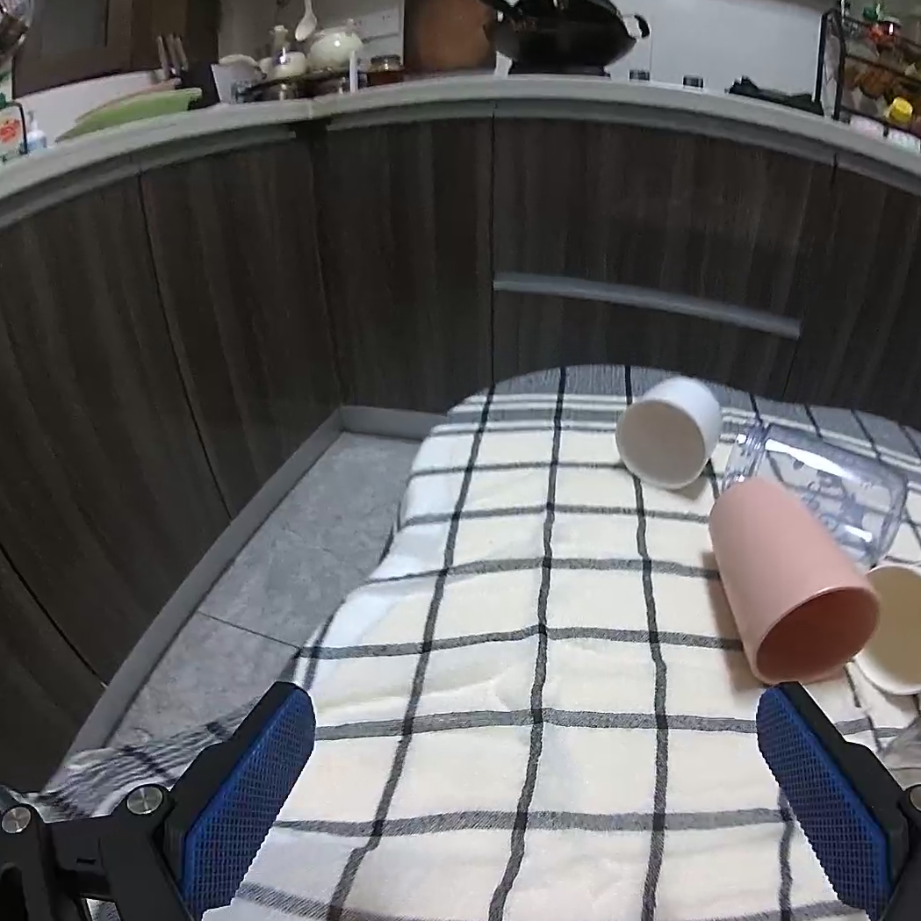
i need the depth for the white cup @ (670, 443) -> ~357 mm
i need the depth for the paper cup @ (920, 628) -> ~228 mm
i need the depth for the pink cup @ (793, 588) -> ~225 mm
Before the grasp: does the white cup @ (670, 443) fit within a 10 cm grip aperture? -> Yes
